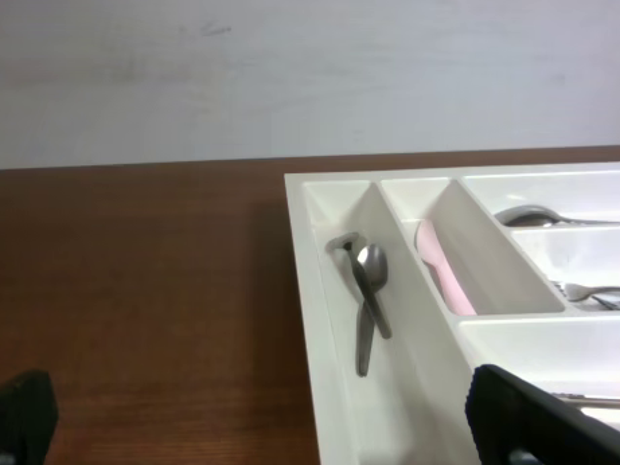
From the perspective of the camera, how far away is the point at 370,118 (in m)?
0.612

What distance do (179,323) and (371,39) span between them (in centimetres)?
42.5

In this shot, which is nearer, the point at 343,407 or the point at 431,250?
the point at 343,407

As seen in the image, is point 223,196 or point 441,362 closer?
point 441,362

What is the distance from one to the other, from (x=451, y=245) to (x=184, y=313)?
258mm

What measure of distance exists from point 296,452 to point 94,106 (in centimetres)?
50.6

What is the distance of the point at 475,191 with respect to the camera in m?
0.473

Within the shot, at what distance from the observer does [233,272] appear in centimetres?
40.0

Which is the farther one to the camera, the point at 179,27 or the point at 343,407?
the point at 179,27

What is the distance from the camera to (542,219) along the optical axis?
0.467m

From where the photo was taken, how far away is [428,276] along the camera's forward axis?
0.325m

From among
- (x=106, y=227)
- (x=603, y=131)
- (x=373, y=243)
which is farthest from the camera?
(x=603, y=131)

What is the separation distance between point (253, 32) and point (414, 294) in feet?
1.276

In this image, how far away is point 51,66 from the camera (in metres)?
0.525

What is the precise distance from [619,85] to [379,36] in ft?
1.114

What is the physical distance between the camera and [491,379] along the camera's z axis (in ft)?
0.298

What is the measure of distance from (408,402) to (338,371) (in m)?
0.071

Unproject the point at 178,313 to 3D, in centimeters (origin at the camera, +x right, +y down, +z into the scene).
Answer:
(-10.9, 6.7, 35.0)

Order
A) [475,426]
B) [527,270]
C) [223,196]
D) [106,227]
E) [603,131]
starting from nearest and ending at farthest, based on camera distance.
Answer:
[475,426]
[527,270]
[106,227]
[223,196]
[603,131]

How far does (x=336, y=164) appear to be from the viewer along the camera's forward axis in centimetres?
60.5

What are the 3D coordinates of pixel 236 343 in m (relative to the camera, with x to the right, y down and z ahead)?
(-0.056, 0.084, 0.326)

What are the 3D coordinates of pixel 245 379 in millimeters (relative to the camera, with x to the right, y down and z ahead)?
(-45, 102, 298)

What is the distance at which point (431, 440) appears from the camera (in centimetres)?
26.6
